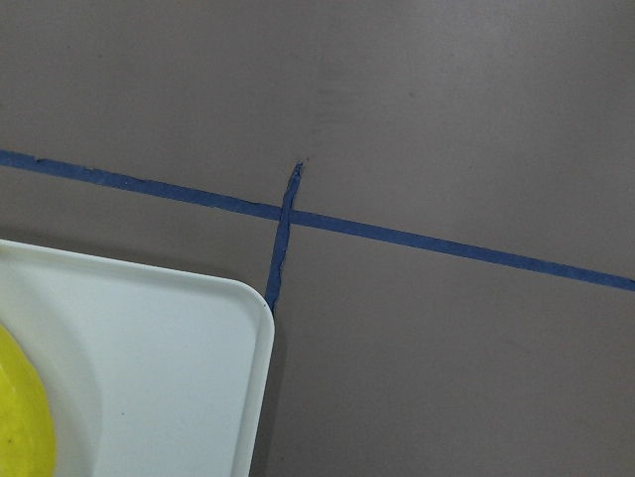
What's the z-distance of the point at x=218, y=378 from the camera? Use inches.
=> 12.1 inches
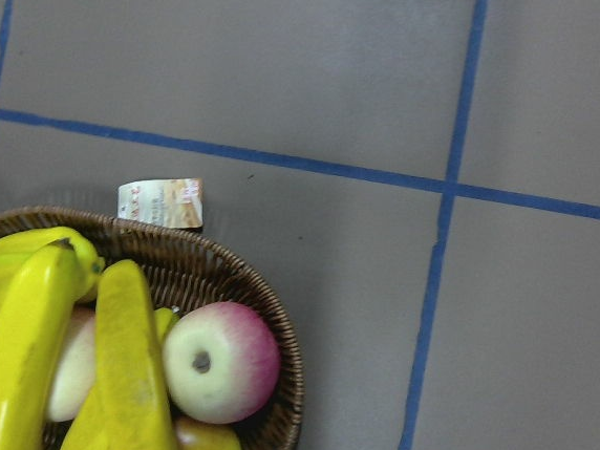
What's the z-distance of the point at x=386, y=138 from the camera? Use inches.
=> 15.2 inches
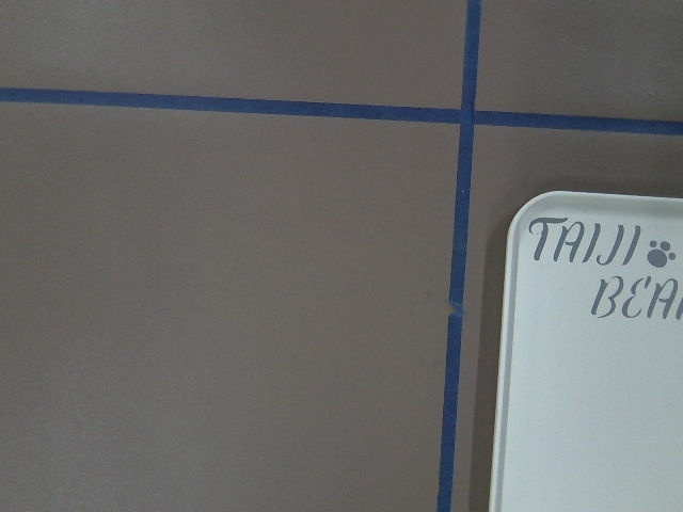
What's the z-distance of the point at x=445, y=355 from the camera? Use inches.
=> 13.9 inches
